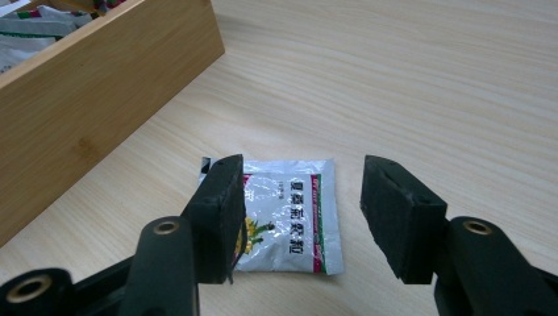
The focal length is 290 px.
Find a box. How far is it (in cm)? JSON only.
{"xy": [84, 92], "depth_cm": 17.9}
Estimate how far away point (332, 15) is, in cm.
29.3
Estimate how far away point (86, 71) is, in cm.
17.5
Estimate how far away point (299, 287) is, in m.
0.144
